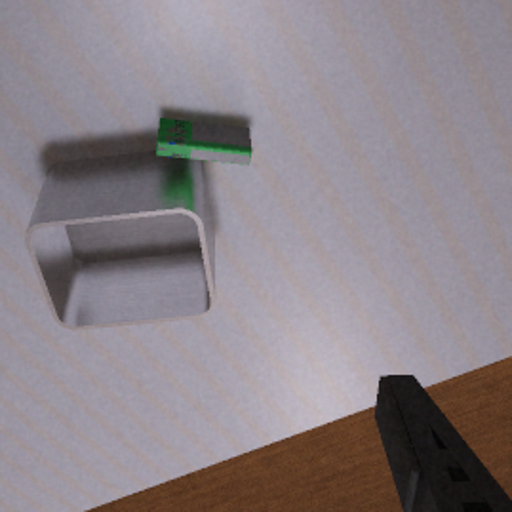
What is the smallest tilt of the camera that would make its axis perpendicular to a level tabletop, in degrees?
40
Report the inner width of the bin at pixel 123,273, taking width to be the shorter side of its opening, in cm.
8.2
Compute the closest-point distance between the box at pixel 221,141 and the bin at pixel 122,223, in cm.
1.0
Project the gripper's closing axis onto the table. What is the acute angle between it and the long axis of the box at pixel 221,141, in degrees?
8
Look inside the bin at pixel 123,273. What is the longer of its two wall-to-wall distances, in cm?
9.9
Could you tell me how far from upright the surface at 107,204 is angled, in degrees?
0
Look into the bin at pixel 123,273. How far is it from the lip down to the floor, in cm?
6.5
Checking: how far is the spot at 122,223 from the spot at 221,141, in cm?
10.4
